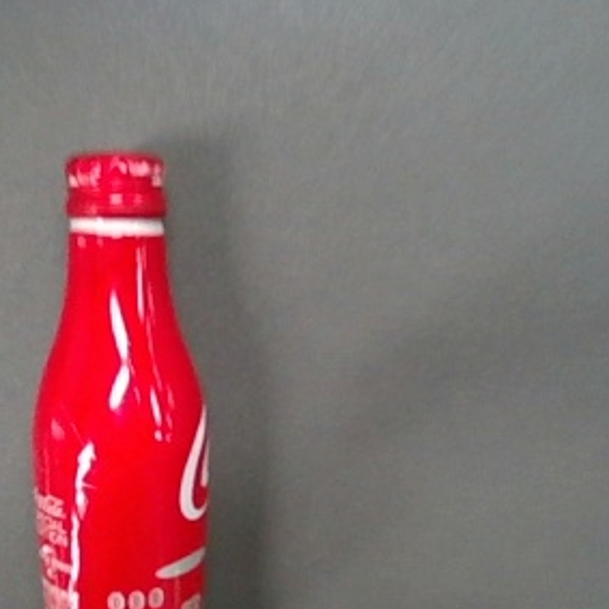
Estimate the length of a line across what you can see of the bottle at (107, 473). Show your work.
Actual size ≈ 4.8 cm
Endpoints: (35, 473), (207, 473)
Size in pixels = 207 - 35 = 172 px
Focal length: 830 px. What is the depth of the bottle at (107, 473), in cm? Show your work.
Depth = focal length × actual size / size in pixels = 830 × 4.8 / 172 = 23.2 cm
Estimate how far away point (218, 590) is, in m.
0.282
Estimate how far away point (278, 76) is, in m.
0.249
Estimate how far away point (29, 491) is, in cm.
27.8
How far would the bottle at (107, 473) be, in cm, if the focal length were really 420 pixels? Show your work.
Depth = focal length × actual size / size in pixels = 420 × 4.8 / 172 = 11.7 cm
